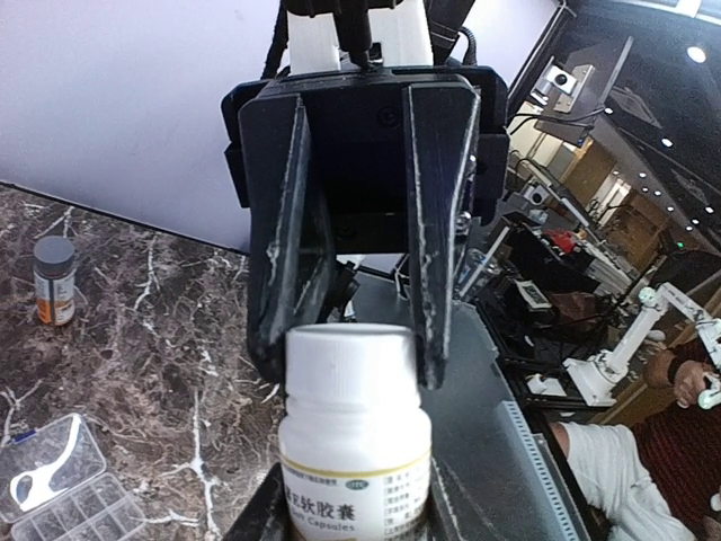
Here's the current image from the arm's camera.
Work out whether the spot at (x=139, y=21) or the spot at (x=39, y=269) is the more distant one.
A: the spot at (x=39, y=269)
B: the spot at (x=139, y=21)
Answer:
B
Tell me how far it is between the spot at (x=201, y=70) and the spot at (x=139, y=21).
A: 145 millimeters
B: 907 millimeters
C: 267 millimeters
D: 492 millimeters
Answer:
A
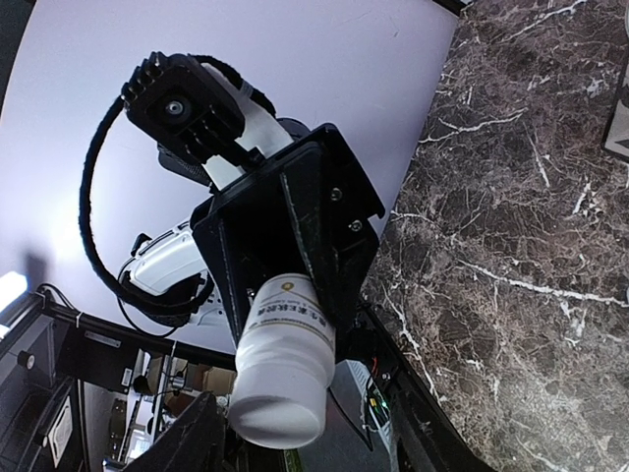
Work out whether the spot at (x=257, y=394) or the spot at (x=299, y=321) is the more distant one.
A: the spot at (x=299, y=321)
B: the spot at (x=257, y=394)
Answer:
A
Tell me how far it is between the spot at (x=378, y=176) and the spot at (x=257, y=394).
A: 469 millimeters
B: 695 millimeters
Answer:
B
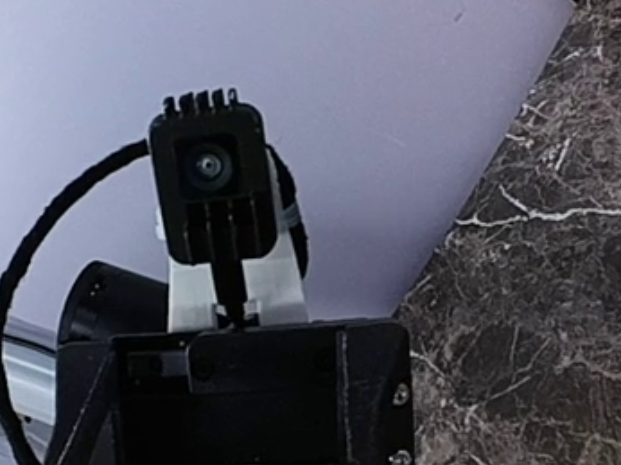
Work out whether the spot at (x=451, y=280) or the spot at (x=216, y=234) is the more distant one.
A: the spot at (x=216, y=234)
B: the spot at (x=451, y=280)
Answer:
B
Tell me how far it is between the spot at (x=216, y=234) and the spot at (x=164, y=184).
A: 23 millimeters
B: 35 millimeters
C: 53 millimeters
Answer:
A
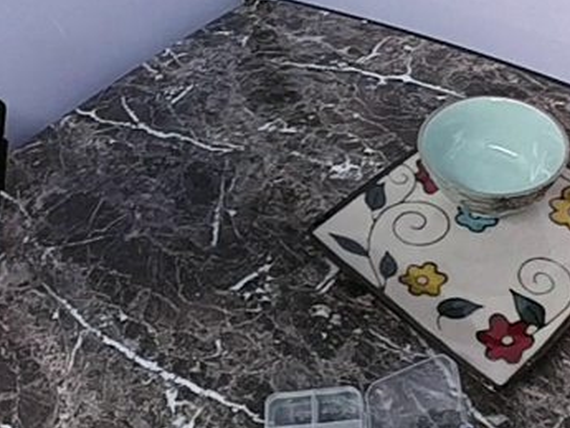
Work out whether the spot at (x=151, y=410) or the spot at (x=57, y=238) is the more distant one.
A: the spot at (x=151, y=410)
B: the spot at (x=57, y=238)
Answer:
B
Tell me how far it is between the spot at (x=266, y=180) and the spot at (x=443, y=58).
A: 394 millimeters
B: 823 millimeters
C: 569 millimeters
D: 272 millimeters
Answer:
D
